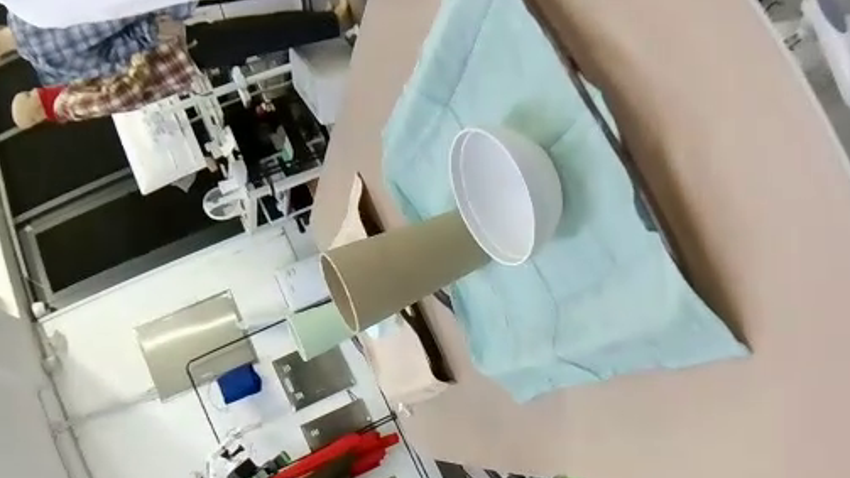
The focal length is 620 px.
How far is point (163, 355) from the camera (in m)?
4.601
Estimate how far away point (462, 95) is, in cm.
53.5
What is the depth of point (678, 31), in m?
0.291
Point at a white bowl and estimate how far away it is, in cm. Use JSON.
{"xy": [502, 196], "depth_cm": 49.7}
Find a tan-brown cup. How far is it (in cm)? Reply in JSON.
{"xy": [377, 274], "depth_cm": 56.3}
